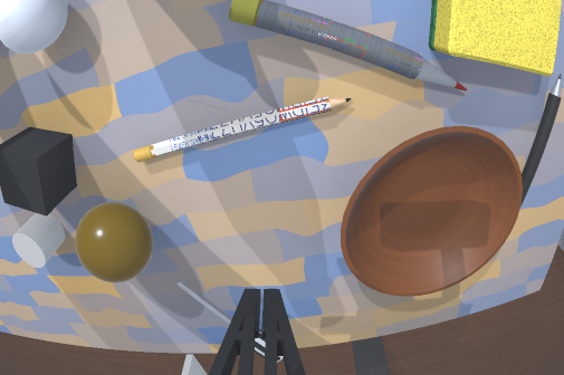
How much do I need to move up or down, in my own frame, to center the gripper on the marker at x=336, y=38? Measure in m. 0.078 m up
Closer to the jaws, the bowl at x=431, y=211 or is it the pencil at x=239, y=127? the pencil
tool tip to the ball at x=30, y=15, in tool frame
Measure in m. 0.113 m left, 0.101 m up, 0.056 m forward
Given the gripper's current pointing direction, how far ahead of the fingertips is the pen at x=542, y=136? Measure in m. 0.080 m
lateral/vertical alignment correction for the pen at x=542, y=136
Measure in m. 0.178 m right, 0.035 m up
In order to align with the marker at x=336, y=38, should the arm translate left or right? right
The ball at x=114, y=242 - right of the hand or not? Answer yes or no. no
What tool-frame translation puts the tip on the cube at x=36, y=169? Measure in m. 0.129 m left, 0.019 m up, 0.057 m forward
